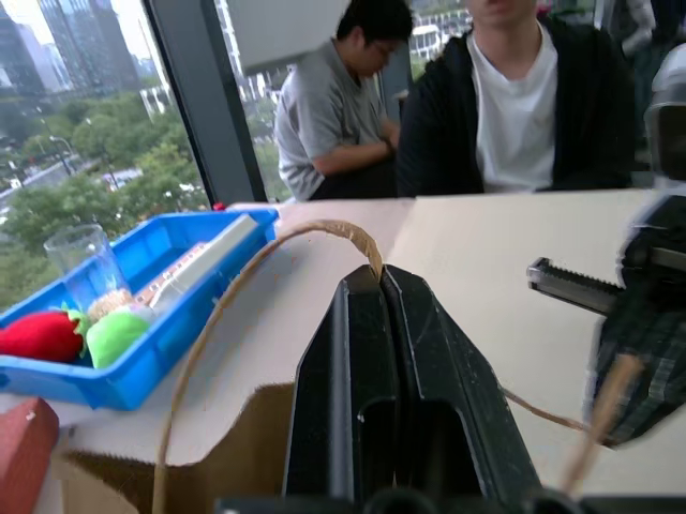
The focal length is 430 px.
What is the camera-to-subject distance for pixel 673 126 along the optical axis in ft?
0.537

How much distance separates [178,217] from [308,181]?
2.677 ft

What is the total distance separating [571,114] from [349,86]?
701 millimetres

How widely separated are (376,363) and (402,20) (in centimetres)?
135.0

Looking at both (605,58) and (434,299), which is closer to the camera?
(434,299)

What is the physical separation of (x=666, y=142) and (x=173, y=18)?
126.7 centimetres

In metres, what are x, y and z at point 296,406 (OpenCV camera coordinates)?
(-0.006, 0.022, 0.063)

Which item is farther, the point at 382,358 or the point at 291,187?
the point at 291,187

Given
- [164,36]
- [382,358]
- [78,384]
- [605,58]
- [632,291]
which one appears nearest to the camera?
[382,358]

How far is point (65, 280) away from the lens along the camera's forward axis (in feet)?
1.537

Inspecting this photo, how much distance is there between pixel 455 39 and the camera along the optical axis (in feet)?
2.831

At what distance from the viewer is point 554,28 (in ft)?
2.729

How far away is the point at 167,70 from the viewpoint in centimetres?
118.5

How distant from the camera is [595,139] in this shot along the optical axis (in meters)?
0.852

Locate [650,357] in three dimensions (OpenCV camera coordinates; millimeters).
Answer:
(106, 33, 142)

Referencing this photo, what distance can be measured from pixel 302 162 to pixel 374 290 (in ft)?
4.519

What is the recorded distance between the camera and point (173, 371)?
1.412 ft

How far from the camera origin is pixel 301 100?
4.152 feet

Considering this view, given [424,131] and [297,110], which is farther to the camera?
[297,110]

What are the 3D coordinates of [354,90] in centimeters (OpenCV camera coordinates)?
(4.8, -54.2, 134.5)

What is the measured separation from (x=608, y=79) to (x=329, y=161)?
75.5cm

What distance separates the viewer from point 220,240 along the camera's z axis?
52.8 centimetres

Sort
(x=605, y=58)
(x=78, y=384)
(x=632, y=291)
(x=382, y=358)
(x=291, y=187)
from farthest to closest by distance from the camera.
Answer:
(x=291, y=187) > (x=605, y=58) > (x=78, y=384) > (x=632, y=291) > (x=382, y=358)
